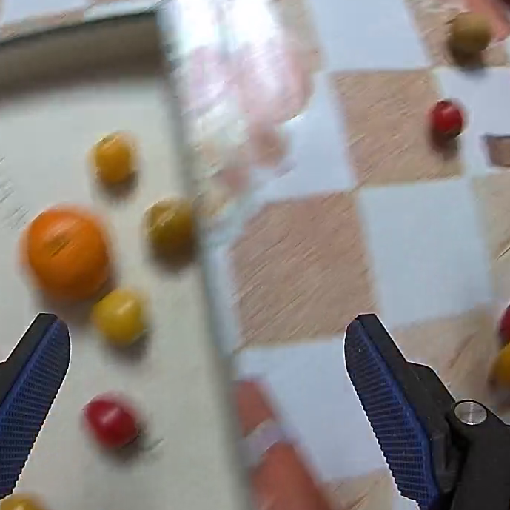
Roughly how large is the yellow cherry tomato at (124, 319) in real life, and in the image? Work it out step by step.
Actual span ≈ 2.2 cm
Opposite edges: (105, 295), (139, 337)
Span in the image = sqrt((139 - 105)^2 + (337 - 295)^2) = 54 px
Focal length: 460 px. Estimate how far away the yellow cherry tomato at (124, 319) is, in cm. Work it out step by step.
Distance from the camera = focal length * actual span / span in the image = 460 * 2.2 / 54 = 18.7 cm
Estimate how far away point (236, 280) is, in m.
0.200
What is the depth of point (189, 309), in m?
0.194
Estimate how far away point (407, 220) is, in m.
0.204
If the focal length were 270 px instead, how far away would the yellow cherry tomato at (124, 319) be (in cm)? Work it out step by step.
Distance from the camera = focal length * actual span / span in the image = 270 * 2.2 / 54 = 11.0 cm
